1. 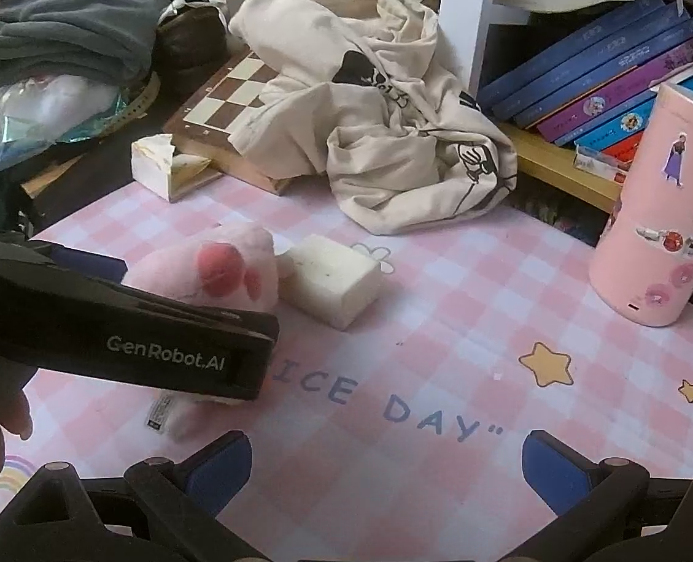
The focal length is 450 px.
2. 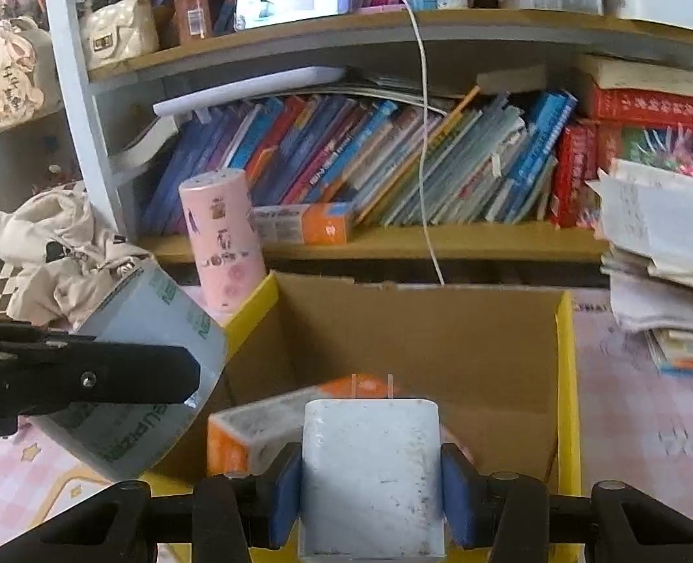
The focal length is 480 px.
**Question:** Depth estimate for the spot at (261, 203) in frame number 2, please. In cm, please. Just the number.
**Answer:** 70.2

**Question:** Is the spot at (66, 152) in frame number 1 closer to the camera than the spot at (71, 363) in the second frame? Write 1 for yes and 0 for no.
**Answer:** 0

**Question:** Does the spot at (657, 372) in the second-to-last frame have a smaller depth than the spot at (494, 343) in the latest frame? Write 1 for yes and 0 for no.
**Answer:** 1

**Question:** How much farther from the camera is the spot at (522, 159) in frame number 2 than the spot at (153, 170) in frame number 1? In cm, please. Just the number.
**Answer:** 22.0

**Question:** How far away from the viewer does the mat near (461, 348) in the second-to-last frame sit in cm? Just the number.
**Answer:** 26.3

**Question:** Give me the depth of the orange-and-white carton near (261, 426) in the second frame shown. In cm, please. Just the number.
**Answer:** 27.1

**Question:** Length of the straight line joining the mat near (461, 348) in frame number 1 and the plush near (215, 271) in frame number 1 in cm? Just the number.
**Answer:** 15.2

